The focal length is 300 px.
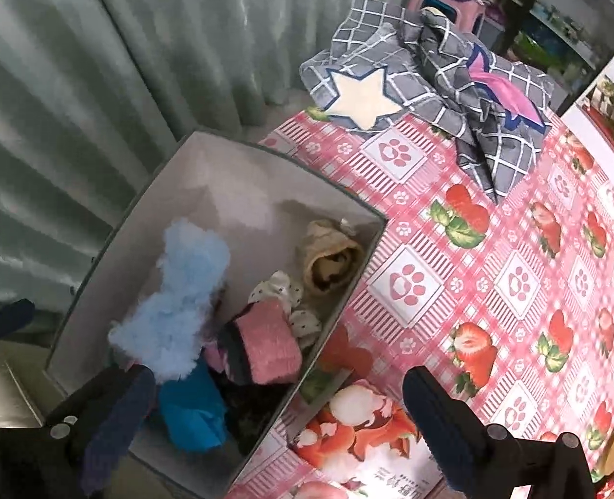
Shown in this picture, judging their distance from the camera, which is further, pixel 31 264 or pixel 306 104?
pixel 306 104

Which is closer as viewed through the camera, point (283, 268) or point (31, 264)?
point (283, 268)

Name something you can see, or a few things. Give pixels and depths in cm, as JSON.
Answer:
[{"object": "grey box", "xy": [119, 260], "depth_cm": 24.8}, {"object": "pink strawberry tablecloth", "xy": [519, 265], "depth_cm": 34.2}, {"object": "fox-print packet", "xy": [363, 431], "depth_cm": 21.9}, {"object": "white dotted sock", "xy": [282, 297], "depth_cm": 25.8}, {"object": "white star", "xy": [364, 98], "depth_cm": 37.6}, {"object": "teal cloth", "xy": [192, 416], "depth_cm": 18.8}]

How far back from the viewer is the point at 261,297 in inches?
10.07

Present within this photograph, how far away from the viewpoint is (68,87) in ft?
1.225

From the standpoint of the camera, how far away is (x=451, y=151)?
38.7 cm

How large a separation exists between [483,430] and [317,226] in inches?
8.90

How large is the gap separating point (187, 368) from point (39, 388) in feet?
2.046

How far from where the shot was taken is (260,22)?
65.9 centimetres

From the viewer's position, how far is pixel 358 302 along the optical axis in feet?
1.045

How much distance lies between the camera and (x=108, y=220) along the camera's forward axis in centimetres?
71.2

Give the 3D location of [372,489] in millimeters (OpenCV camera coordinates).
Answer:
(65, 211, 202)

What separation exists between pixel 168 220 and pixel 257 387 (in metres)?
0.198

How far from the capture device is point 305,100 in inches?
42.89

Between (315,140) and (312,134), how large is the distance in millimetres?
10

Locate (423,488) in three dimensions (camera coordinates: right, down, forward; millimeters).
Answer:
(120, 221, 204)

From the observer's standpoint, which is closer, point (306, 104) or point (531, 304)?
point (531, 304)

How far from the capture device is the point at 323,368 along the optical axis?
11.66 inches
